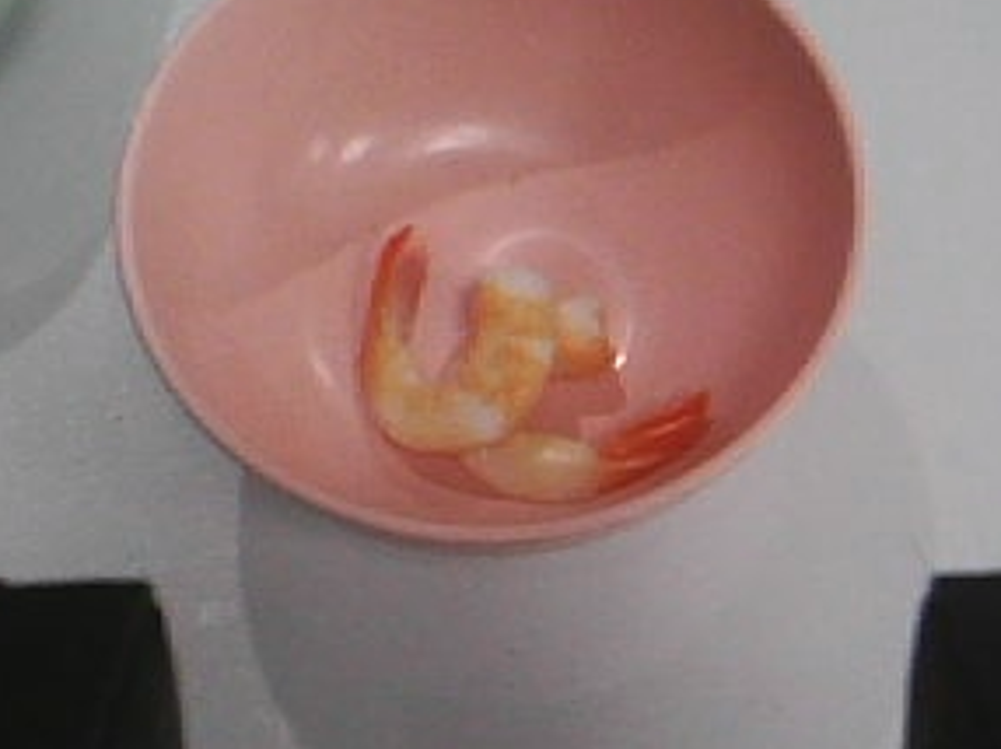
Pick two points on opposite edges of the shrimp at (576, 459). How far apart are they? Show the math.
True size ≈ 4.3 cm
Endpoints: (483, 480), (705, 432)
Size in the image = √((705 - 483)² + (480 - 432)²) = 227 px
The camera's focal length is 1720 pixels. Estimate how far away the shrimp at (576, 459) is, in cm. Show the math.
Distance = focal length × true size / size in the image = 1720 × 4.3 / 227 = 32.6 cm
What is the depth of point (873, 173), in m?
0.375
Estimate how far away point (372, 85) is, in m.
0.351
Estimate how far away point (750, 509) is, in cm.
34.0
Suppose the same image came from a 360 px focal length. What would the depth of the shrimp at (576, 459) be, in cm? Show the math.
Distance = focal length × true size / size in the image = 360 × 4.3 / 227 = 6.8 cm
